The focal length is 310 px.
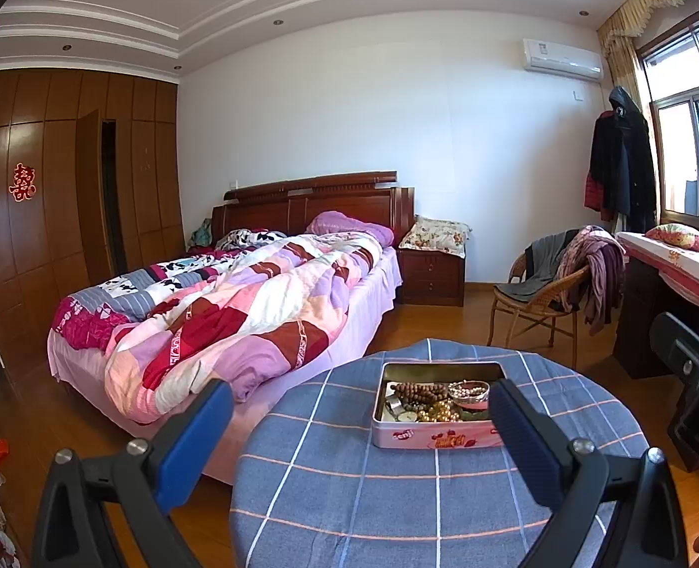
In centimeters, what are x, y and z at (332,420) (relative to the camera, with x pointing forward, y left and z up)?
(41.7, 2.6, -20.0)

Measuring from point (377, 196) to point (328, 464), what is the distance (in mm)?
2286

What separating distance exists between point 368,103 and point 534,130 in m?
1.477

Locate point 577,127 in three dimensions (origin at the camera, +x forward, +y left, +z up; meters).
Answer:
(1.867, -1.981, 1.399)

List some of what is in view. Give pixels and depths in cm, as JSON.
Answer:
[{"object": "blue checked counter", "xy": [367, 518], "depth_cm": 25.4}, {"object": "pink rectangular metal tin", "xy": [435, 437], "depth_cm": 34.1}]

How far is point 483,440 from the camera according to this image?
0.329 meters

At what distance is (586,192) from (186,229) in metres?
4.093

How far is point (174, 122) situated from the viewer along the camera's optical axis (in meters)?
2.932

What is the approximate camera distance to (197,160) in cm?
303.8

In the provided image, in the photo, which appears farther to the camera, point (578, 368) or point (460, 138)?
point (460, 138)

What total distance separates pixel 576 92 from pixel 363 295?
2.668m

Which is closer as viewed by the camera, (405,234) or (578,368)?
(578,368)

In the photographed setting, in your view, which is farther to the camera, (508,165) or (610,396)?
(508,165)

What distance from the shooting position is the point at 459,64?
2048 millimetres

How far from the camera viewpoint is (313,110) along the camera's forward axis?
2.542 metres

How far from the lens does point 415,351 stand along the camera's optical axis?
1.887 ft

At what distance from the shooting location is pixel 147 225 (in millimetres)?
2764

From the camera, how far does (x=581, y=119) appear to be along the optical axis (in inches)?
71.83
